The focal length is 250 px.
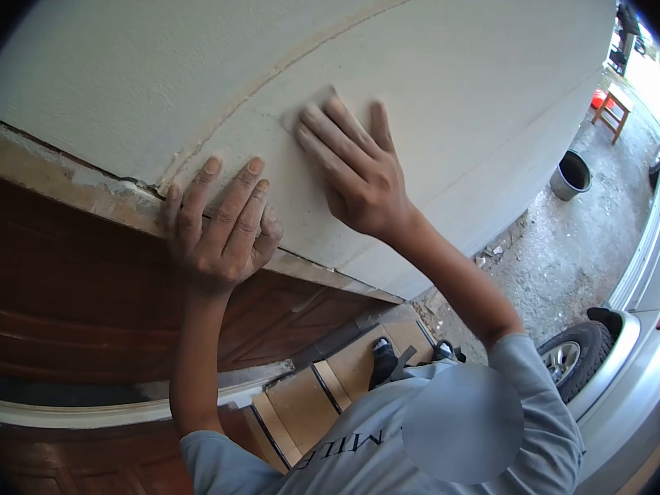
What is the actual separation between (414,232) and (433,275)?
0.06 metres

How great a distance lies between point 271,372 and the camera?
53.05 inches

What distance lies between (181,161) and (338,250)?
0.27 metres

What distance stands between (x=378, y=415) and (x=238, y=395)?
1219mm

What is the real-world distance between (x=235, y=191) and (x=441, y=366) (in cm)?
57.3

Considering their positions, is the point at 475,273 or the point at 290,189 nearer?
the point at 290,189

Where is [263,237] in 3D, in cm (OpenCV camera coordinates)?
(-5.6, -0.9, 21.0)

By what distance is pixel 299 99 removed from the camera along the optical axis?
0.15m

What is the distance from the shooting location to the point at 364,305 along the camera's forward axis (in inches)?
54.45

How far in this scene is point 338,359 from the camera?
1.40 meters

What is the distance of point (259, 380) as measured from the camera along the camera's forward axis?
1.28 meters

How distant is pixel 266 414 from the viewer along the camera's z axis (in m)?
1.20

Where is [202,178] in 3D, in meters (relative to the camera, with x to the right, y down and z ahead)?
(-0.085, -0.047, 0.150)

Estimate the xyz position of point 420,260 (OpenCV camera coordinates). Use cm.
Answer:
(10.0, 1.4, 26.8)

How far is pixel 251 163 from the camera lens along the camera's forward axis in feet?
0.56

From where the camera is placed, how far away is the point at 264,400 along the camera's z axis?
1.27 m

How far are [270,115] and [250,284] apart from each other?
1.476 feet

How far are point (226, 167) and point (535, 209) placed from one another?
1983 millimetres

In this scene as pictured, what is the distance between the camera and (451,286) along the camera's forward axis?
0.27m
